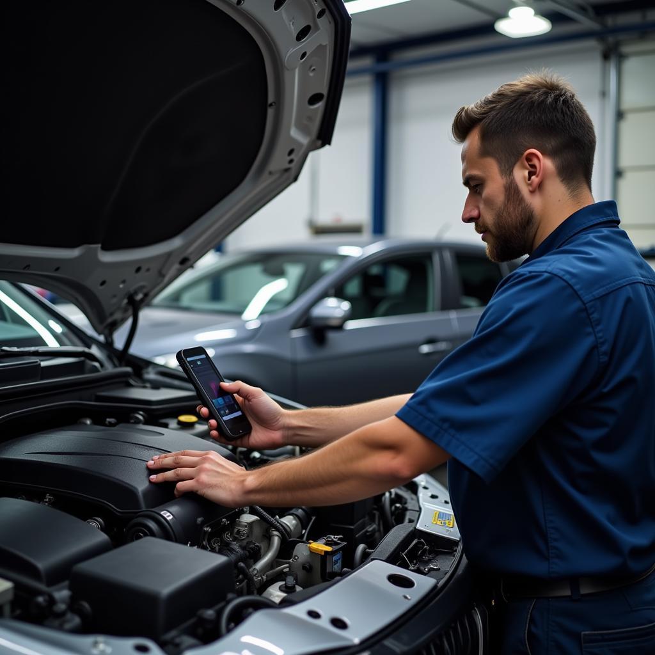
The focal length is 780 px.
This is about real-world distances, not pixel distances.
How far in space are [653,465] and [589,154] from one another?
658 millimetres

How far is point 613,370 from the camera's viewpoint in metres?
1.49

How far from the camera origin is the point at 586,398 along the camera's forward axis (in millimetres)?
1497

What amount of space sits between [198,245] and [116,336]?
187cm

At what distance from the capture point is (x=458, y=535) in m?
2.01

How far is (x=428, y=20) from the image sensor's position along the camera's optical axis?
398 inches

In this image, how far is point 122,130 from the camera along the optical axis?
2.04 metres

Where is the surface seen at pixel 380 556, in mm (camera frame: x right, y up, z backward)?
(123, -535, -1835)

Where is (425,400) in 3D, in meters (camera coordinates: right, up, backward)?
(0.18, -0.14, -1.46)

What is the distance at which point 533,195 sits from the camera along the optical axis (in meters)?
1.63

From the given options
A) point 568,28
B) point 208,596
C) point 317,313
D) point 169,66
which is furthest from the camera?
point 568,28

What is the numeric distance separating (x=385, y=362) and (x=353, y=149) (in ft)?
25.0

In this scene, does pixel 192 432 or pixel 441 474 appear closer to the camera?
pixel 192 432

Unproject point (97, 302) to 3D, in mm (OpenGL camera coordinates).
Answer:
(-767, 82, -2615)

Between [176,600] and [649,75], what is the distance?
30.2ft

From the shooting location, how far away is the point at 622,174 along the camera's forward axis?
30.4 ft

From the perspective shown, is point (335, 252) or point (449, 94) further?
point (449, 94)

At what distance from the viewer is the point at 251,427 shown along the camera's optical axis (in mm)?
2117

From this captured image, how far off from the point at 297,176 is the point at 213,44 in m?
0.66

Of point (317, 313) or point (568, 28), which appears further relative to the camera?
point (568, 28)

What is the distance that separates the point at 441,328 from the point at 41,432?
331 centimetres

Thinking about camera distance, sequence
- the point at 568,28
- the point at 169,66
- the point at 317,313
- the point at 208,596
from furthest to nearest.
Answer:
the point at 568,28 → the point at 317,313 → the point at 169,66 → the point at 208,596

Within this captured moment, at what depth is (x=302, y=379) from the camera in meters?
4.30
